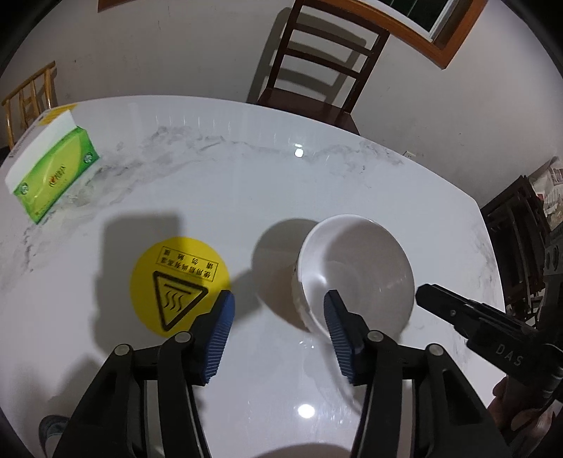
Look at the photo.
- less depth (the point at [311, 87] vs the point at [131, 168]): the point at [131, 168]
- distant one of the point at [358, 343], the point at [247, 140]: the point at [247, 140]
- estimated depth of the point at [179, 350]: 6.6 centimeters
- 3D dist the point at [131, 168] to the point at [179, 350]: 25.3 centimeters
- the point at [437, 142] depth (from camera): 90.7 centimeters
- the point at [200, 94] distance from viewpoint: 75.6 centimeters
